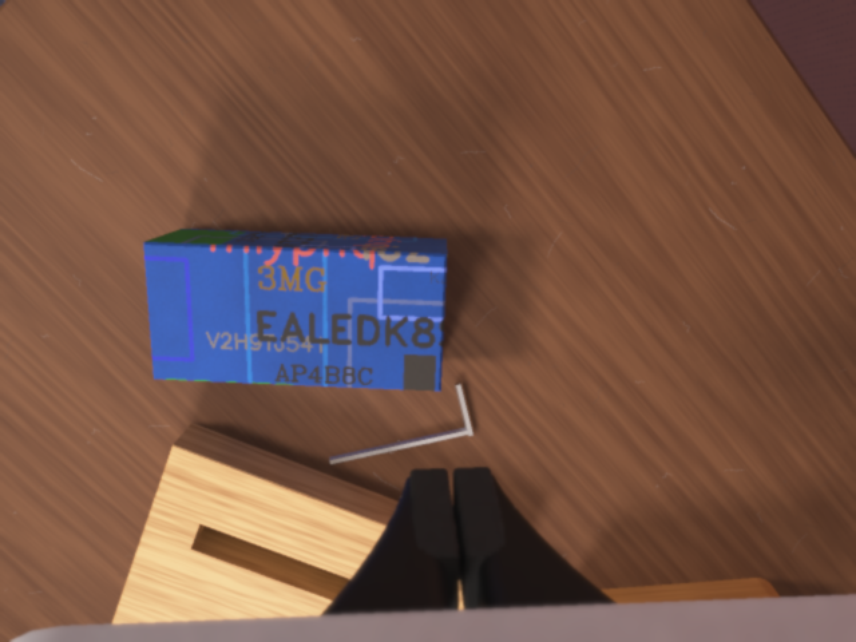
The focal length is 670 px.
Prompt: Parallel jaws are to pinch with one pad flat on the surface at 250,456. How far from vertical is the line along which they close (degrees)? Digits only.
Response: 90

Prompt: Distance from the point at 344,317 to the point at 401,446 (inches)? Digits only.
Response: 3

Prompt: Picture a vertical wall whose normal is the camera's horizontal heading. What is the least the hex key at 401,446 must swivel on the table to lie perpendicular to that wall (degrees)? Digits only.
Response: 72

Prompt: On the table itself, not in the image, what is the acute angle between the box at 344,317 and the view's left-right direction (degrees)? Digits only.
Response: 2

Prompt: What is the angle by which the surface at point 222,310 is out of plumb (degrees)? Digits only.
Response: 90

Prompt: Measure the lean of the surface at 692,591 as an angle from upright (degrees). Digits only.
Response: 0

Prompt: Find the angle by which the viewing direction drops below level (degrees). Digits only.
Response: 75

